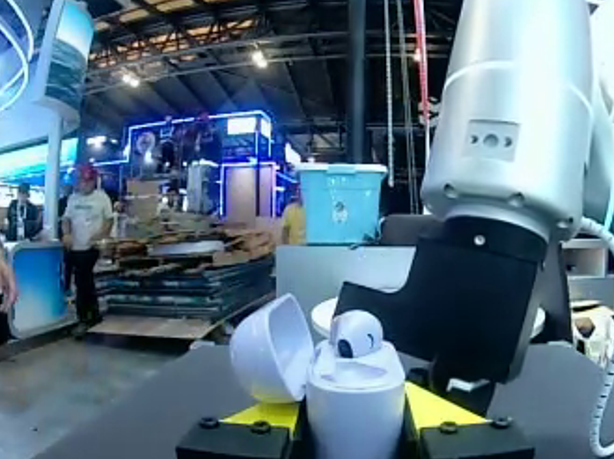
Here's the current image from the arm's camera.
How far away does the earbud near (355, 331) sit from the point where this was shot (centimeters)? 10.1 cm
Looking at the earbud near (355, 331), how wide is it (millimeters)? 13 mm
